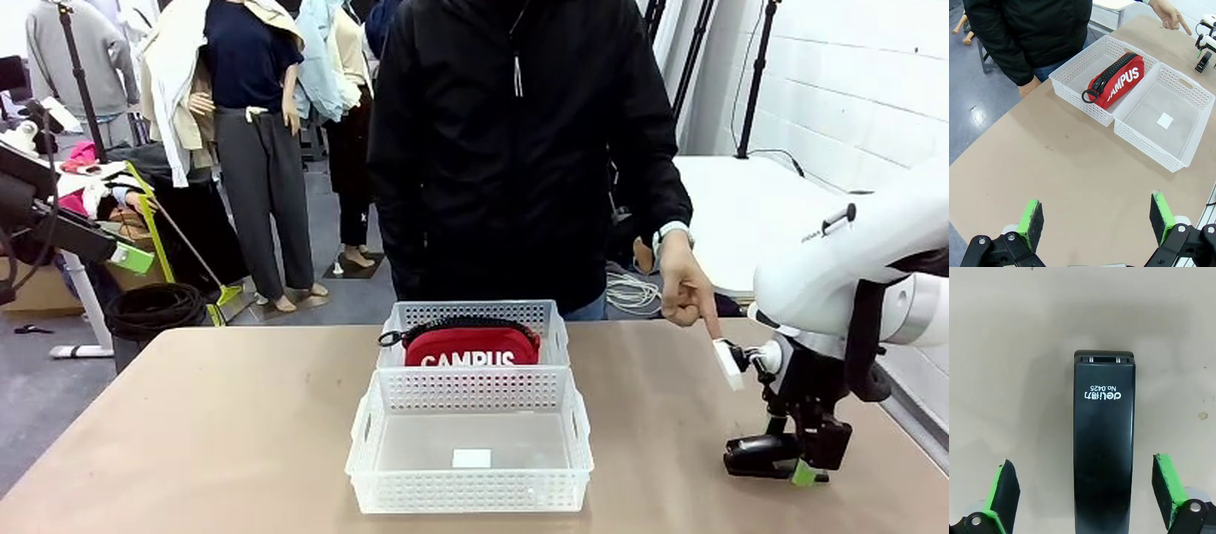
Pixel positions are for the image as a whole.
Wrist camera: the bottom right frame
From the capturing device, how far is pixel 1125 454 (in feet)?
0.384

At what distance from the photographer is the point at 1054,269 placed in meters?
0.132

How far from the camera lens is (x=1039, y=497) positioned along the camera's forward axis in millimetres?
177

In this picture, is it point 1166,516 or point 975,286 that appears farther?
point 975,286

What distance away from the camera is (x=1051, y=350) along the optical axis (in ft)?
0.478

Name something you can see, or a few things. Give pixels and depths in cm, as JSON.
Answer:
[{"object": "stapler", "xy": [1104, 443], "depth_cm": 11.7}]

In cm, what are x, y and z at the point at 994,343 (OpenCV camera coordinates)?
(-5.1, -3.3, 14.6)

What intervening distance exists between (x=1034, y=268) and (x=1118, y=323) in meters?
0.057

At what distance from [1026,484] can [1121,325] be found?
0.396ft

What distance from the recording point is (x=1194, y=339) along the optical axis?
5.44 inches

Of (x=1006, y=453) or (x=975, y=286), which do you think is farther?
(x=1006, y=453)

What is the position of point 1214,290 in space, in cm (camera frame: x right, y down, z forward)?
(7.3, -6.4, 12.8)

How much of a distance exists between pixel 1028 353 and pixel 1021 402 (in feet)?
0.097

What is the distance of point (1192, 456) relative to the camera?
0.526 ft

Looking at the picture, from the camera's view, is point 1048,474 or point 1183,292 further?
point 1048,474

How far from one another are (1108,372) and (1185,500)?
6.4 centimetres

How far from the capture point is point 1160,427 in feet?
0.510

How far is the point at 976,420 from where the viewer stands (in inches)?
6.38
